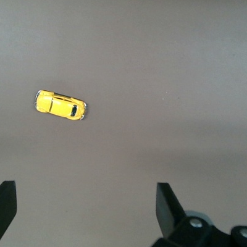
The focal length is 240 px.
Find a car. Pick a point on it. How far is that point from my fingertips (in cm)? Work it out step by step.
Where the fingertips would meet: at (88, 188), depth ≈ 16.4 cm
Car: at (60, 105), depth ≈ 50.0 cm
Ahead = object depth − fingertip depth = 50.0 − 16.4 = 33.6 cm
Right of the fingertips ≈ -7.9 cm
Down from the fingertips ≈ -5.1 cm
Distance = √(ahead² + right² + down²) = √(33.6² + (-7.9)² + (-5.1)²) = 34.9 cm
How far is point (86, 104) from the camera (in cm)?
53.6
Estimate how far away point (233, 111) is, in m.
0.53
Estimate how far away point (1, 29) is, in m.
0.52
